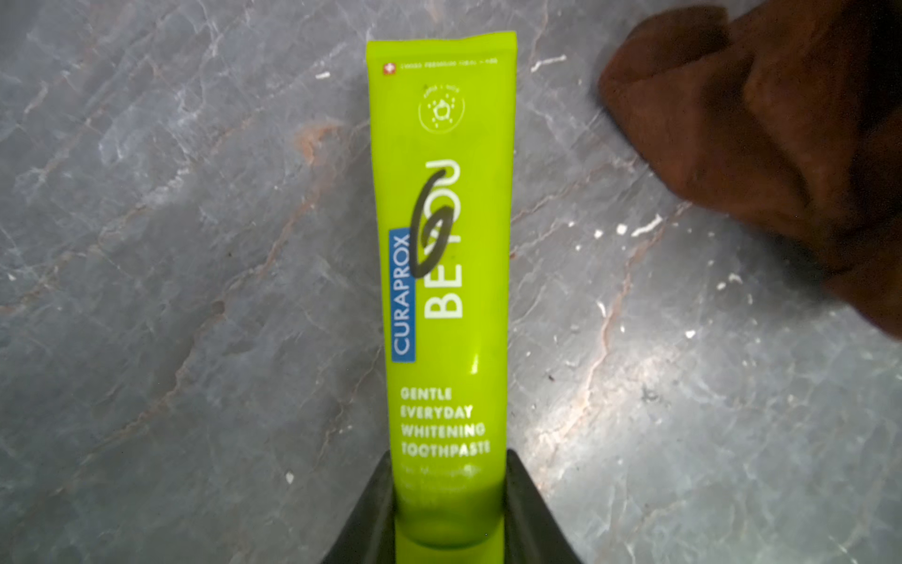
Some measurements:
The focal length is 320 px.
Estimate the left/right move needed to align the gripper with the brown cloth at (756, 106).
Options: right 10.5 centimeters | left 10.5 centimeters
right 10.5 centimeters
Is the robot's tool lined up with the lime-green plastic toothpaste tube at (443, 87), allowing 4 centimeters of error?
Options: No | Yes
No
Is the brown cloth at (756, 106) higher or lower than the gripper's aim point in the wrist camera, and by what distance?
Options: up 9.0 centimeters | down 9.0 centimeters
up 9.0 centimeters
